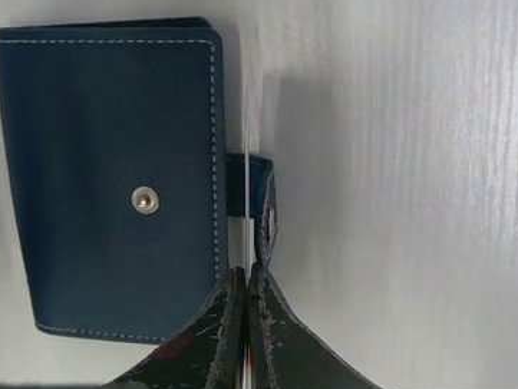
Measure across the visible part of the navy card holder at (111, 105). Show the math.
Physical size ≈ 7.7 cm
Edges: (11, 195), (240, 161)
Apparent size = √((240 − 11)² + (195 − 161)²) = 232 px
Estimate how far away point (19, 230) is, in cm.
19.1
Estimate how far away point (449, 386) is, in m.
0.191
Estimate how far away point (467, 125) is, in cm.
16.4
